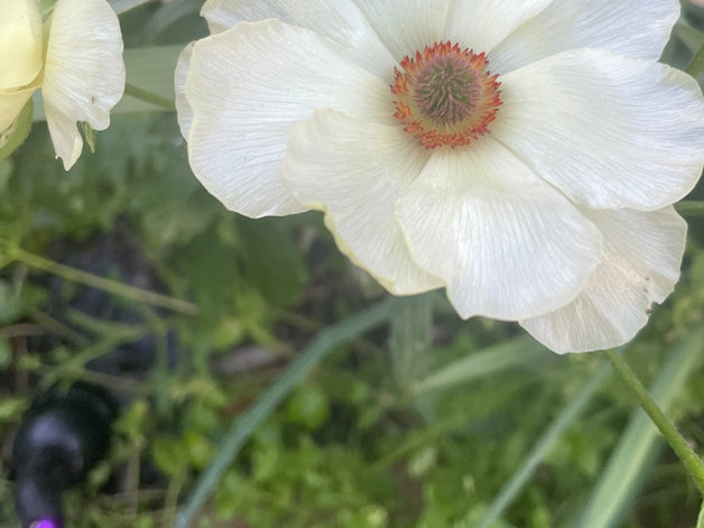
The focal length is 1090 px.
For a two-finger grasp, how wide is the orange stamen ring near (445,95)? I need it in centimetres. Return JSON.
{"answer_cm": 1.7}
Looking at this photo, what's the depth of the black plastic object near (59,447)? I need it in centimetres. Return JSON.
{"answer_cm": 31.9}
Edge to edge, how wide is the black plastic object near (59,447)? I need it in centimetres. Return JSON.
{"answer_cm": 2.4}
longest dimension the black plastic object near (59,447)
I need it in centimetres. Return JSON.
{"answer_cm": 4.5}
